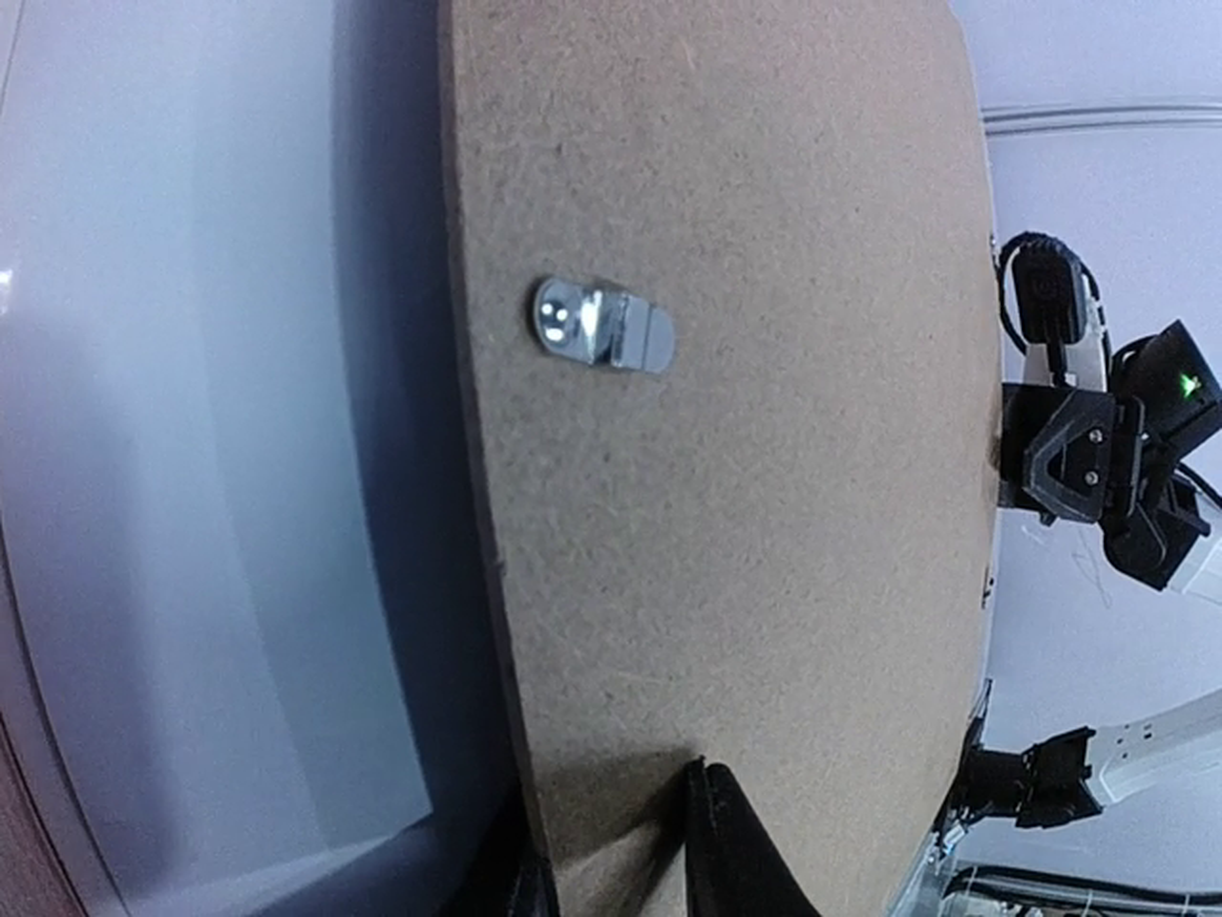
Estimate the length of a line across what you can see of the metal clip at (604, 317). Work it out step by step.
Real span ≈ 1.1 cm
Opposite edges: (594, 365), (610, 290)
Span in the image = √((610 − 594)² + (365 − 290)²) = 77 px
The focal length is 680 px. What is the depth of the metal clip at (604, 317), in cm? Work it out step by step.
Distance from the camera = focal length × real span / span in the image = 680 × 1.1 / 77 = 9.7 cm
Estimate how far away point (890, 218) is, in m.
0.18
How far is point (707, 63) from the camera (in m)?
0.11
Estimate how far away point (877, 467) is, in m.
0.18
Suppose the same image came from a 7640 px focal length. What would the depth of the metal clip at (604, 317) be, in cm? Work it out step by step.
Distance from the camera = focal length × real span / span in the image = 7640 × 1.1 / 77 = 109.1 cm
